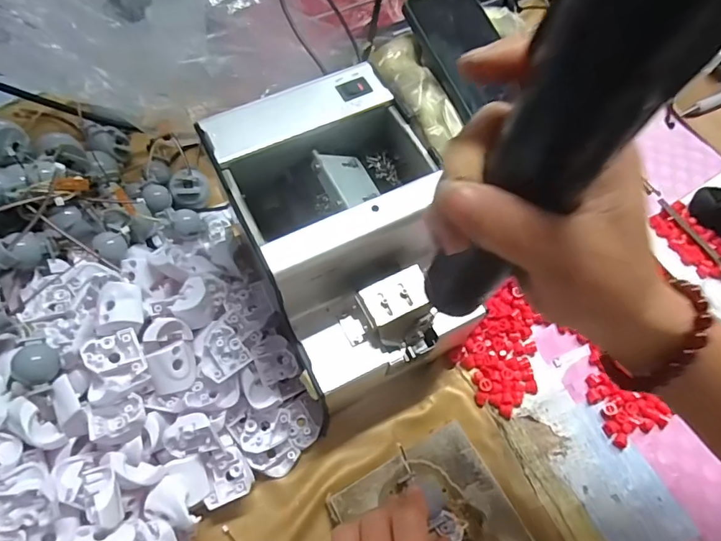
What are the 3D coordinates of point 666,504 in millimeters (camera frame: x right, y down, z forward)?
(220, 168, 345)

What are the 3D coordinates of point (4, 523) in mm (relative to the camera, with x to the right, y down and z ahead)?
(-196, 139, 263)

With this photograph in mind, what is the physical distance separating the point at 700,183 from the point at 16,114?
0.72 metres

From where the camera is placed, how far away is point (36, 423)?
0.28m

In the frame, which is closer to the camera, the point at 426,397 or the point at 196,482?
the point at 196,482

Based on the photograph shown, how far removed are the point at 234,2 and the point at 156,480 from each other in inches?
14.17

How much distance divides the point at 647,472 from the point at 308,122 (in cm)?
35.0

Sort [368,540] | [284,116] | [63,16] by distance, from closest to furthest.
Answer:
[368,540]
[284,116]
[63,16]

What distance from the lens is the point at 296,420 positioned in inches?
14.17

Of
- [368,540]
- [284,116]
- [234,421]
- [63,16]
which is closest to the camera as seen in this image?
[368,540]

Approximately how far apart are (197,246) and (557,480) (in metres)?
0.34

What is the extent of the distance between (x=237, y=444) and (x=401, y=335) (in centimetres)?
13.9

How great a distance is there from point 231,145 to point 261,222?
0.08 m

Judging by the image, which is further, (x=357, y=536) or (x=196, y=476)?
(x=196, y=476)

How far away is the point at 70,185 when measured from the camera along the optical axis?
1.170ft

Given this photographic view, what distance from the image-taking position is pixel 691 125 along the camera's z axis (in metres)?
0.54

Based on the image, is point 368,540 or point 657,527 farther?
point 657,527

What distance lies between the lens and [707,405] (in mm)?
225

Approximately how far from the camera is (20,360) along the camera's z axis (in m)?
0.29

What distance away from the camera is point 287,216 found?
388 millimetres

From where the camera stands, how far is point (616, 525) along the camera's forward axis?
13.36 inches

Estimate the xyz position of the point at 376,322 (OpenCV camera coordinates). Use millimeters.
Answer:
(10, 32, 295)

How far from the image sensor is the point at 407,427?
361mm
